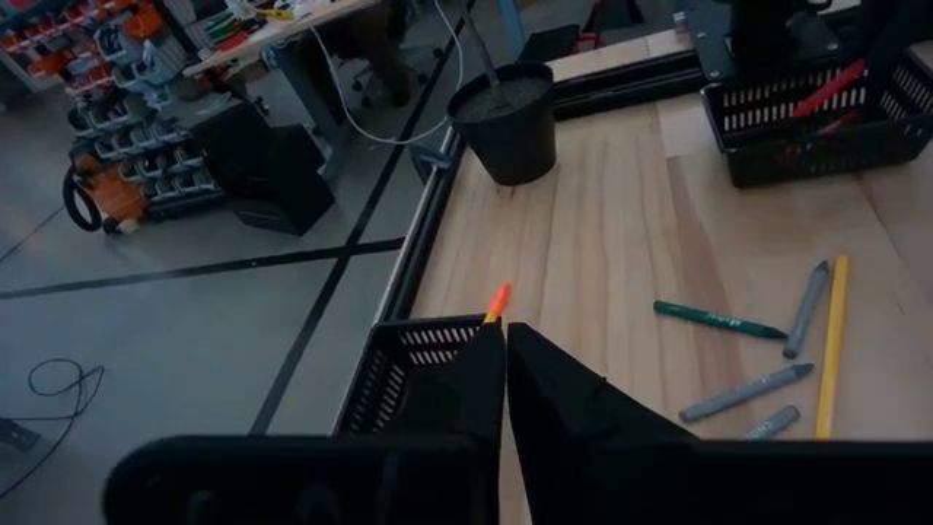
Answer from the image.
(1) What's the approach-axis offset to the yellow pencil at (x=840, y=271) from the fingertips in centimetres? Roughly is fine. Leave out the unit.
Solution: 22
(2) How far should I advance the hand so its fingertips are level with the green pen at (x=715, y=320) in centimetres? Roughly is fine. Leave out the unit.
Solution: 21
(3) How far left or right should I steer the arm to line up with the green pen at (x=715, y=320) in centimetres? Roughly is fine.
Solution: right 17
(4) Where does the yellow pencil at (x=840, y=271) sit laterally compared with the fingertips in centimetres? Roughly is fine.
Solution: right 25
